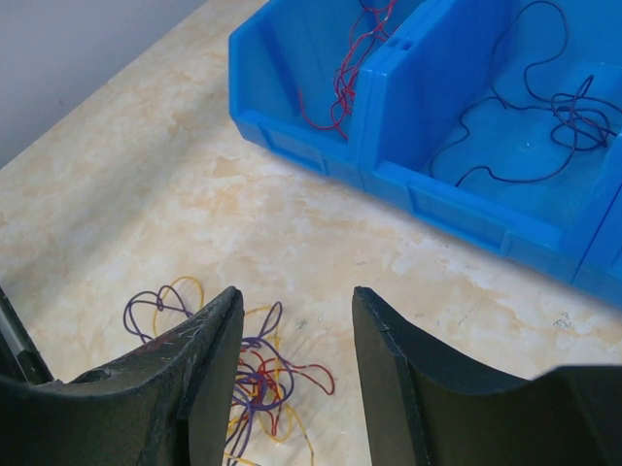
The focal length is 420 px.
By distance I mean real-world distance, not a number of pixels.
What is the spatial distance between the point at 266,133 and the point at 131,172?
196 millimetres

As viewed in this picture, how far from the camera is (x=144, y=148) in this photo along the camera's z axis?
0.498m

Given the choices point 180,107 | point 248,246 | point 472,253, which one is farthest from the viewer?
point 180,107

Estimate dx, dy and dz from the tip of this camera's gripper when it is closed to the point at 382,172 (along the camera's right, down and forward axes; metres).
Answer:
(0.055, -0.064, 0.148)

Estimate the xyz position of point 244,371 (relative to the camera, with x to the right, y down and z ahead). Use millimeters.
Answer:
(-45, 94, 283)

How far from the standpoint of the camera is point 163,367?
7.7 centimetres

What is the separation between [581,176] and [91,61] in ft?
2.183

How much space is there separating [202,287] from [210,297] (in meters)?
0.014

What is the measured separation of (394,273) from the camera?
31.3 cm

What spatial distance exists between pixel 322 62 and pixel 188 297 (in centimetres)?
26.6

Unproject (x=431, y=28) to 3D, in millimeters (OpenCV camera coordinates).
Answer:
(80, -137, 281)

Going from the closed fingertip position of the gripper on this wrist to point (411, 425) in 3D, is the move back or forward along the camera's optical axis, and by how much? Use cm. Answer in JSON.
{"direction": "back", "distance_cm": 7.8}

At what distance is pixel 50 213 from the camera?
482 millimetres

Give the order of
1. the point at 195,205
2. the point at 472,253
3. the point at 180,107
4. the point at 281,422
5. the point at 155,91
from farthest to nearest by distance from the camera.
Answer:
the point at 155,91, the point at 180,107, the point at 195,205, the point at 472,253, the point at 281,422

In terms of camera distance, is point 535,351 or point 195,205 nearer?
point 535,351

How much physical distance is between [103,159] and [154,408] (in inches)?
20.37

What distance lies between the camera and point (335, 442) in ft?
0.854

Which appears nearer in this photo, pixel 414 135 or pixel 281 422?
pixel 281 422

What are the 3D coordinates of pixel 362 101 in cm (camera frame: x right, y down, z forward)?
(3.4, -8.9, 28.5)

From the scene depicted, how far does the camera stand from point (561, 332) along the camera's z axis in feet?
0.846

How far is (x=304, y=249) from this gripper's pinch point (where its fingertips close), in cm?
20.0

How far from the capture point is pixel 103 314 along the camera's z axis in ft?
1.228

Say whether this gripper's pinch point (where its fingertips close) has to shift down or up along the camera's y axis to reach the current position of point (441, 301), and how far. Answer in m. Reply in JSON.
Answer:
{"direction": "down", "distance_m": 0.026}

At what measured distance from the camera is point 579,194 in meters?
0.301

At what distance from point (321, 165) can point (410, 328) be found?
0.842 ft

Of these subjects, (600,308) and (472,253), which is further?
(472,253)

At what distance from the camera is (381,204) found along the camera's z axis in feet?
1.155
